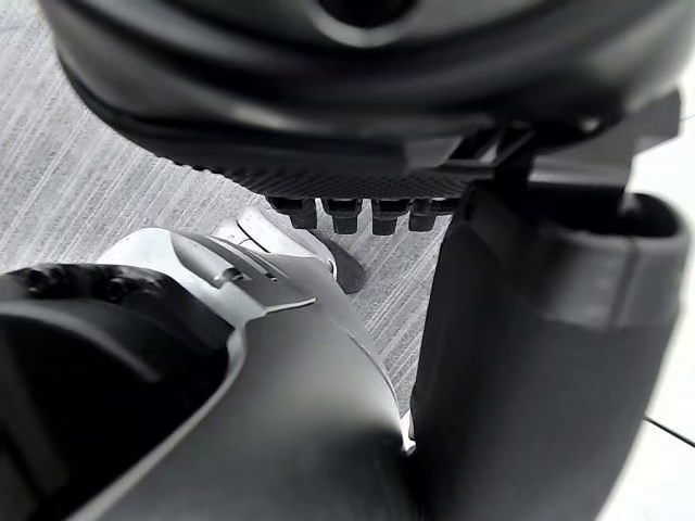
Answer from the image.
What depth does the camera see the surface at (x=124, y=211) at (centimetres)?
Roughly 59.8 centimetres
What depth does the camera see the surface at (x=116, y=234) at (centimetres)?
Roughly 60.3 centimetres
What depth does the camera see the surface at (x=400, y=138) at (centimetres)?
Roughly 5.6 centimetres
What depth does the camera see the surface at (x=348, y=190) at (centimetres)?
Roughly 8.6 centimetres
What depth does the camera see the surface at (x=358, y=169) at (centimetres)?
Roughly 6.6 centimetres
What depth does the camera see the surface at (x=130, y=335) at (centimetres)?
Roughly 6.2 centimetres
